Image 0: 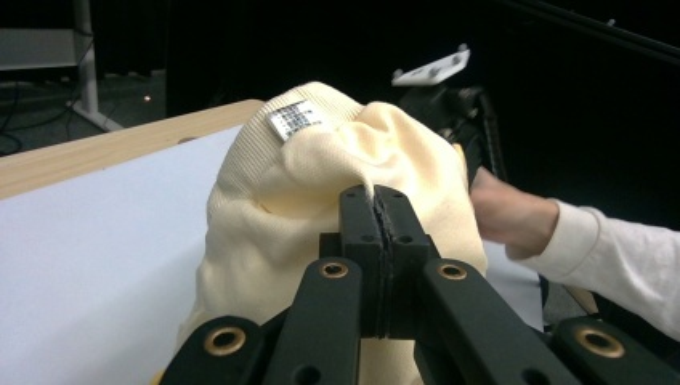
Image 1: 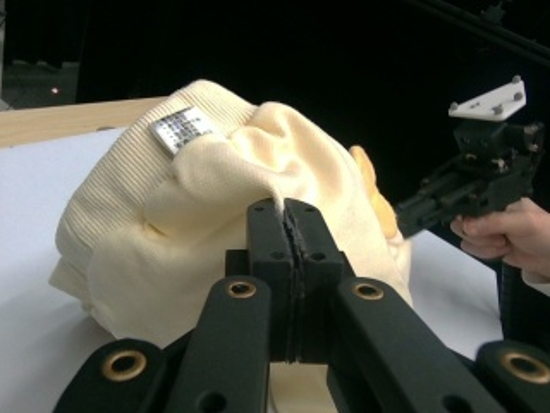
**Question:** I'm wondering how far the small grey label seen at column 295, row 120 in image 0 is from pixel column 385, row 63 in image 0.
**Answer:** 120.4 centimetres

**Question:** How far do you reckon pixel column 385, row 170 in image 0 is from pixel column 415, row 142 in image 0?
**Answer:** 3.3 centimetres

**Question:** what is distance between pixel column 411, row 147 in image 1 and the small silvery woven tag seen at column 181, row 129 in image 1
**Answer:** 115.0 centimetres

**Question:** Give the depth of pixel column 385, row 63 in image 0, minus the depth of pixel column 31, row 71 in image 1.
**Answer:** -66.1 centimetres

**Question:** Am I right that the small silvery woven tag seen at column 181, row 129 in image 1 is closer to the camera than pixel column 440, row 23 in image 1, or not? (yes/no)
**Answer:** yes

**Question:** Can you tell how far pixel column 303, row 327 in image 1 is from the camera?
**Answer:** 8.3 centimetres

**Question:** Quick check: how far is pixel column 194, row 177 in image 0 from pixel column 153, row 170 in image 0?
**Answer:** 4.7 centimetres

